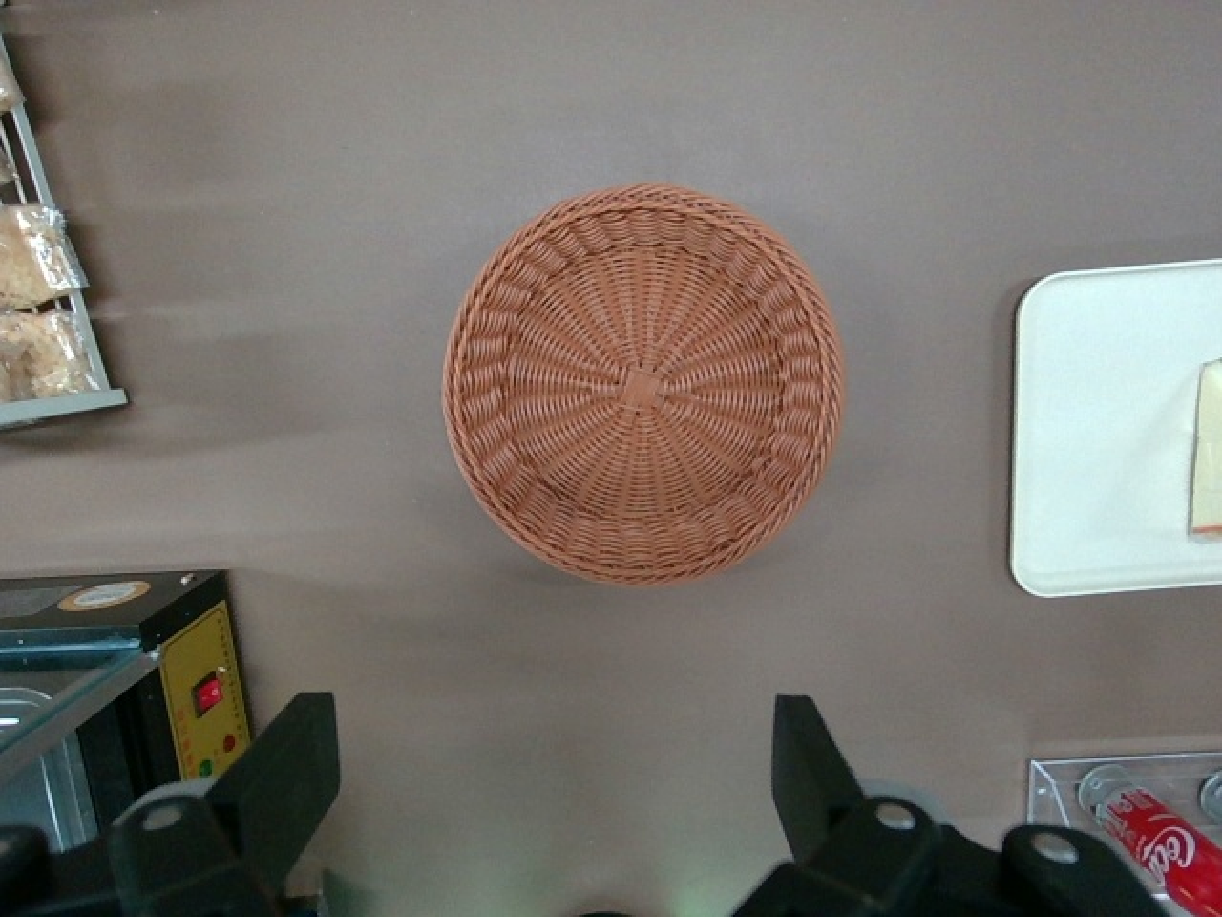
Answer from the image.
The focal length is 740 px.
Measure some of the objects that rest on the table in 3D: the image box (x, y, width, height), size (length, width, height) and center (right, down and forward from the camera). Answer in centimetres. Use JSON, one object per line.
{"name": "round wicker basket", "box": [443, 185, 401, 400], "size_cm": [28.2, 28.0, 5.9], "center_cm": [2.3, -5.0, 56.7]}

